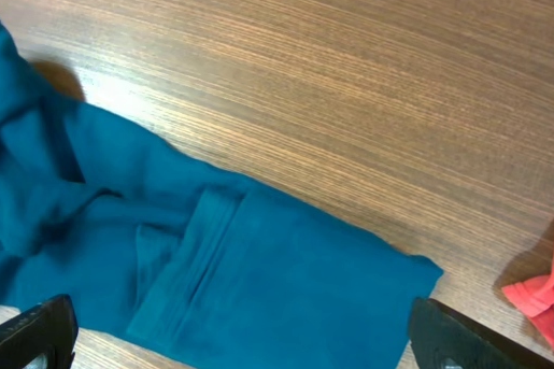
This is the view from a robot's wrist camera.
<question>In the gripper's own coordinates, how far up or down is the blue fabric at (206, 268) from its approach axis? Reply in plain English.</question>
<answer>Go 10.7cm down.</answer>
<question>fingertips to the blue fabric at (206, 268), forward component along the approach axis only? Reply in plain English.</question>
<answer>Approximately 15.7cm.</answer>
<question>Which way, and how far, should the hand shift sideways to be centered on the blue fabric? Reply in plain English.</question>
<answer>3.6cm left, roughly.</answer>
